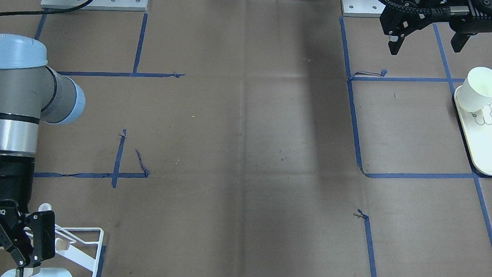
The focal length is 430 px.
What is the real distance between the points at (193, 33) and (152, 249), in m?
0.508
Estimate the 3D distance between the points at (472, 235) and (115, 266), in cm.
66.6
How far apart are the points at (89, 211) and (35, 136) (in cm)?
30.1
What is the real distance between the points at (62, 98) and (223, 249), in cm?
37.9
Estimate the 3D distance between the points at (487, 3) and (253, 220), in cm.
55.9
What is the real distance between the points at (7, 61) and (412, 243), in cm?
72.0
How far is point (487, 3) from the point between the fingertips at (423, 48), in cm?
18.2
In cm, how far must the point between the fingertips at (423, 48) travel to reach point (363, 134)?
34.4
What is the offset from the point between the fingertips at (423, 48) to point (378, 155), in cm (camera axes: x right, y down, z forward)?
0.6, 17.9, 29.4
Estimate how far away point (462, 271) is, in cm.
78.0
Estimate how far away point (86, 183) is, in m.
0.829
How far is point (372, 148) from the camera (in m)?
0.897
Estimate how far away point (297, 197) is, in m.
0.835
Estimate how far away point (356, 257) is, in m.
0.786
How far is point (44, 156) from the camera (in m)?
0.859
